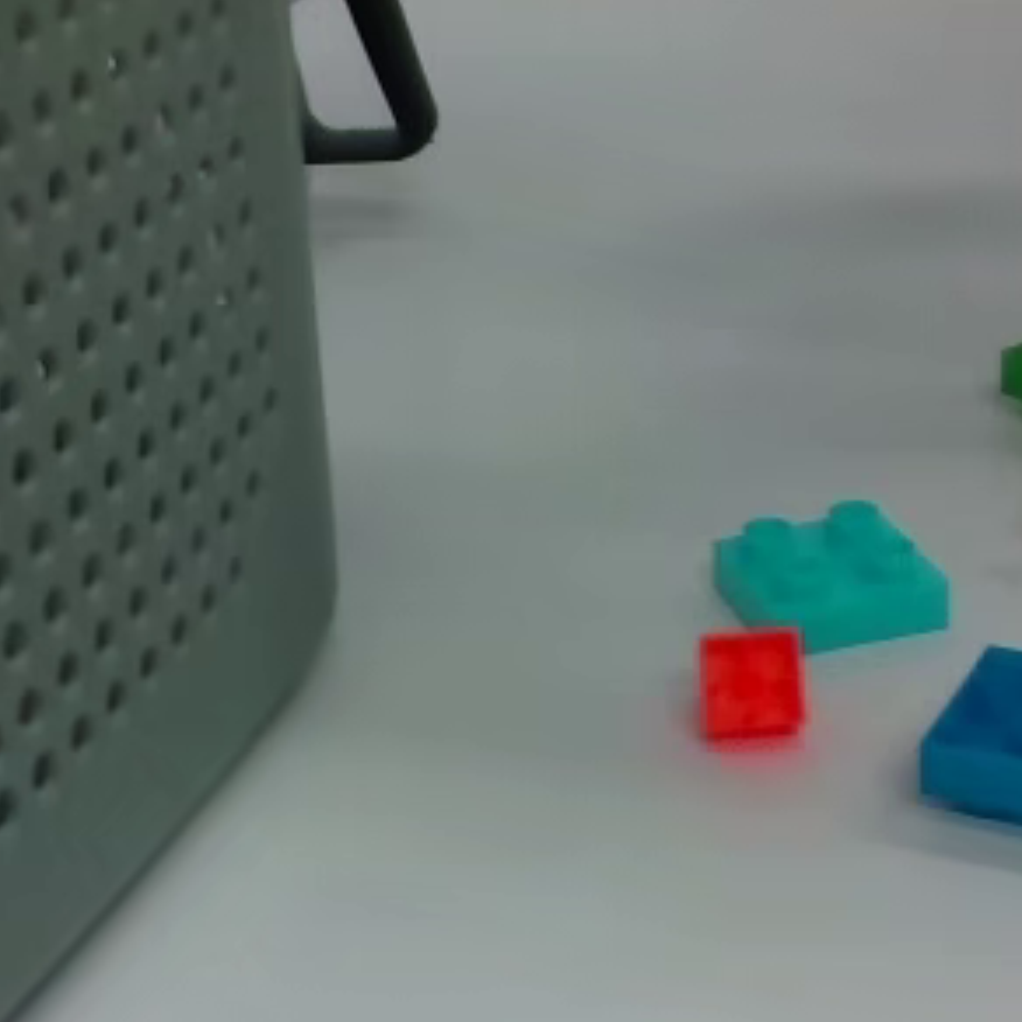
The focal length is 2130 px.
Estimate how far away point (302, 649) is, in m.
0.369
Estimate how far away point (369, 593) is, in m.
0.410
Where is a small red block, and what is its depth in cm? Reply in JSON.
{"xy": [750, 670], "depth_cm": 34.6}
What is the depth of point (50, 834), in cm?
29.8
